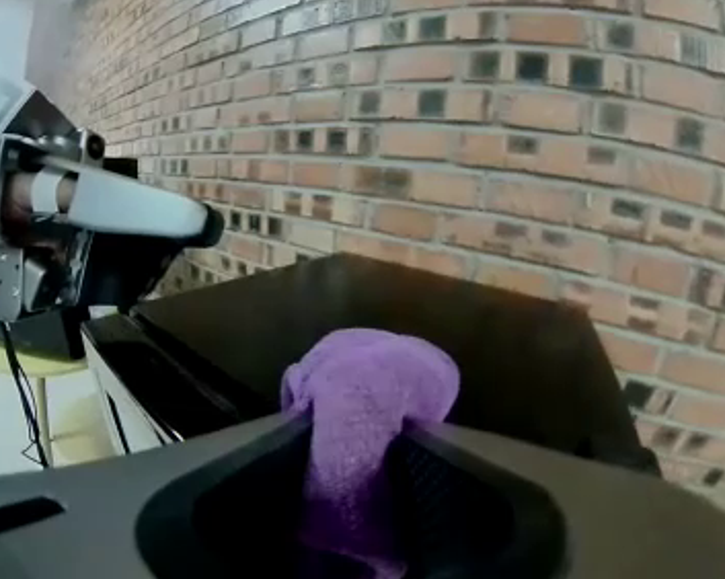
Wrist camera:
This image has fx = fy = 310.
(1) the spot at pixel 411,23 or the spot at pixel 159,44 nearer to camera
Solution: The spot at pixel 411,23
(2) the spot at pixel 280,228 or the spot at pixel 376,204 nearer to camera
Solution: The spot at pixel 376,204
(3) the spot at pixel 231,345 or the spot at pixel 498,103 nearer to camera
Solution: The spot at pixel 231,345
(4) please estimate depth for the spot at pixel 580,206
(in cm)
Solution: Approx. 35.3 cm
(5) What is the direct line distance between the spot at pixel 159,44 and the spot at pixel 376,204 (cm)?
Solution: Approx. 96.4 cm
(6) Taking depth into account, what's the distance between the spot at pixel 411,23 and the spot at pixel 580,206 (cm)?
Solution: Approx. 37.3 cm
